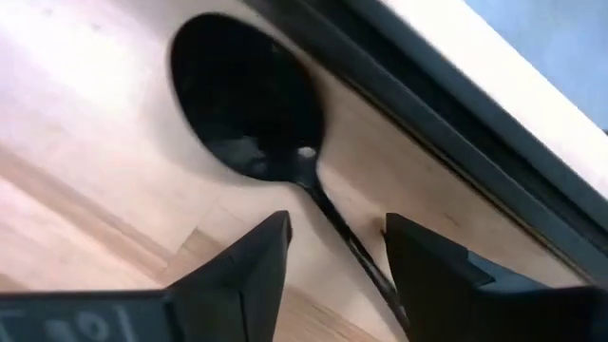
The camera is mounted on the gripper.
**Question:** Move the jaws to point at the black spoon at <249, 106>: how far each way in metres?
**Answer:** 0.027 left and 0.043 up

